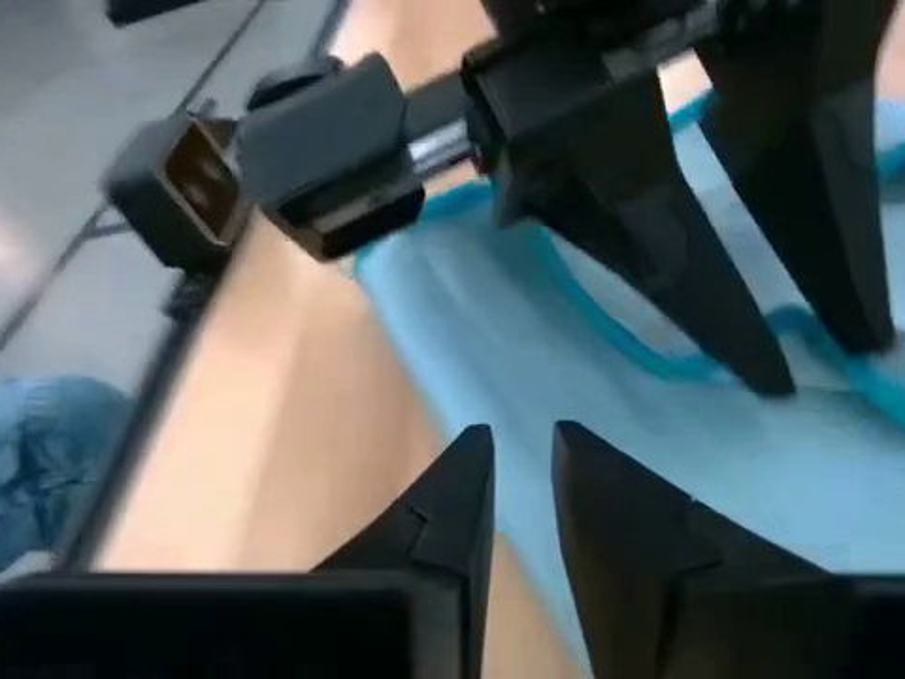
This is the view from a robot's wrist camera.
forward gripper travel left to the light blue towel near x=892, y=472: 1.4 cm.
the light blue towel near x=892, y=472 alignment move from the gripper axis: Right by 8.0 cm; down by 1.5 cm.
